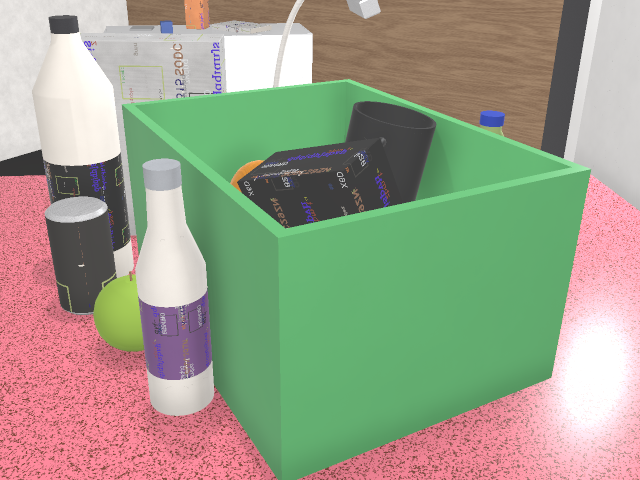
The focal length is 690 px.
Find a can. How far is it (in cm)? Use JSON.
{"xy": [80, 251], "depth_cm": 74.3}
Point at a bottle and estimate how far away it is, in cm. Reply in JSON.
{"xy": [173, 299], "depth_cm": 57.4}
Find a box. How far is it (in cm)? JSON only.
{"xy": [322, 182], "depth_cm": 61.7}
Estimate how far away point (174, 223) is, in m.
0.56
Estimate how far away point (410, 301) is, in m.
0.54
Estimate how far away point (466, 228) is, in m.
0.54
